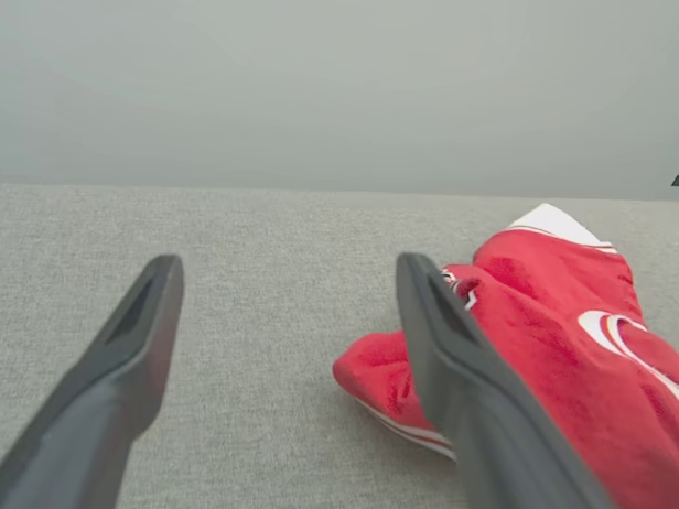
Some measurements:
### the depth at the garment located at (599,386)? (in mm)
218 millimeters.

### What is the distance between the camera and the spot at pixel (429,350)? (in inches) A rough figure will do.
3 inches.

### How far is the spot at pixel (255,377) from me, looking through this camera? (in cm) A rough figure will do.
27 centimeters.

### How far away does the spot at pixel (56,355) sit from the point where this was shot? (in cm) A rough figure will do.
25 centimeters.

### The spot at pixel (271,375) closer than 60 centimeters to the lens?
Yes.

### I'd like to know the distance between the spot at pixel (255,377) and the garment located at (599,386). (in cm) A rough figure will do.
15 centimeters.

